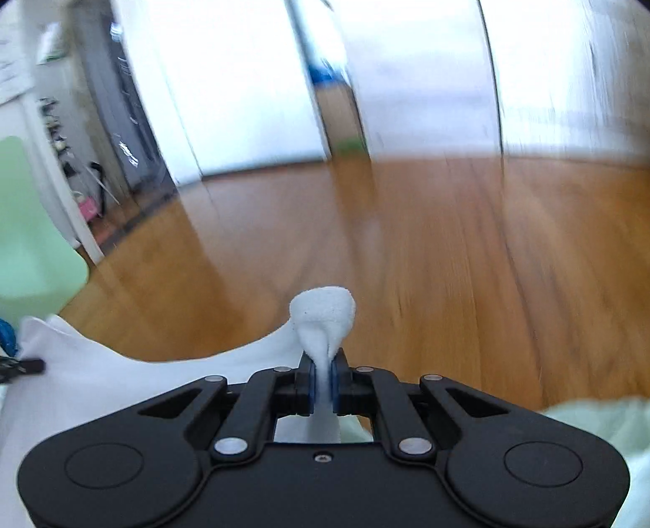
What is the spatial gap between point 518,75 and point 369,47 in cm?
47.4

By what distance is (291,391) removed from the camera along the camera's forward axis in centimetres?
9.0

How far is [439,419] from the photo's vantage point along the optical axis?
0.069 meters

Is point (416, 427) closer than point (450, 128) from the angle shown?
Yes

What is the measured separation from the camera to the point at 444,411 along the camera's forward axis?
6.7 centimetres

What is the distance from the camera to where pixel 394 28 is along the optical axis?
28.13 inches

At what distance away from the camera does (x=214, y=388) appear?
79 millimetres

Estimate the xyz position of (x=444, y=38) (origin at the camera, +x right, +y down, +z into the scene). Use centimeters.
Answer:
(35.7, -68.0, 68.7)

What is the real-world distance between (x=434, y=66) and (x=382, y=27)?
0.198 m

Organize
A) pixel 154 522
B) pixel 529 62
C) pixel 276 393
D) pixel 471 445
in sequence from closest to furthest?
1. pixel 154 522
2. pixel 471 445
3. pixel 276 393
4. pixel 529 62

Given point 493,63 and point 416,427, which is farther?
point 493,63

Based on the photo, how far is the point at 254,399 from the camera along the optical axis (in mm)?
74

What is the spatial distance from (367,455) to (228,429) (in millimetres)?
31

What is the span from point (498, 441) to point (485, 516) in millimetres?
22

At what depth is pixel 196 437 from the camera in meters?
0.059

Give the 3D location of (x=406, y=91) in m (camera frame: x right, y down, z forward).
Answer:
(0.253, -0.541, 0.827)

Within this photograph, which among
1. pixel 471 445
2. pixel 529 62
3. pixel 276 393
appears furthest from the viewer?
pixel 529 62

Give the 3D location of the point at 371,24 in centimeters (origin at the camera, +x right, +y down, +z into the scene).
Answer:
(14.4, -73.9, 72.5)

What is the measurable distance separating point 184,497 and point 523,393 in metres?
0.307

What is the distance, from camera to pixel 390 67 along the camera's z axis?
79.8 centimetres

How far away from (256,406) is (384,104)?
995mm

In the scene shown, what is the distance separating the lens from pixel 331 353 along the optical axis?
11.9 centimetres

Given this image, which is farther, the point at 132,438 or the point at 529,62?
the point at 529,62
